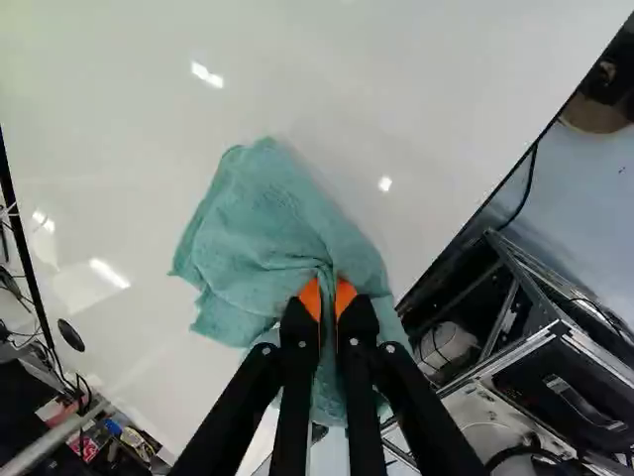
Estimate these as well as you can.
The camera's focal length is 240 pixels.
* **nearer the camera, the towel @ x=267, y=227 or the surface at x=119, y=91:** towel @ x=267, y=227
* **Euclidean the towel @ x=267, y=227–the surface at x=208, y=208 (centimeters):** 6.3
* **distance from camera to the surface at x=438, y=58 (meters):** 0.135
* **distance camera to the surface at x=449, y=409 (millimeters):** 483
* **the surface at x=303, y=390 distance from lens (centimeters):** 10.3
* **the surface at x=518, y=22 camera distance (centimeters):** 11.8
